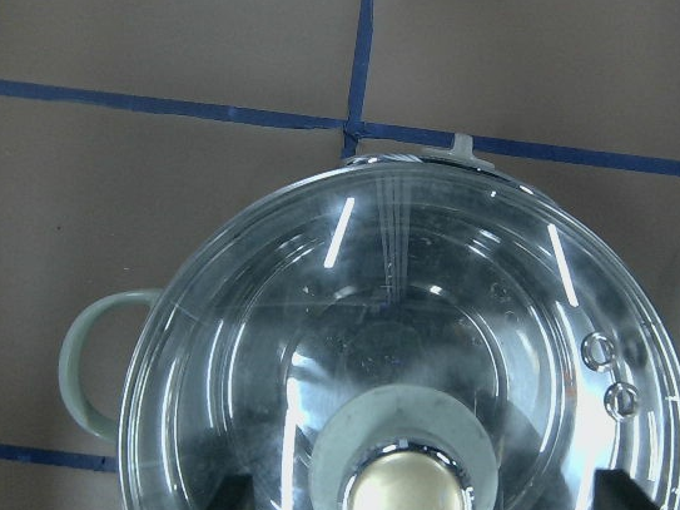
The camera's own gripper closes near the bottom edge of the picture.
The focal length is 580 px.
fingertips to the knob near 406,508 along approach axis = 2.6 cm
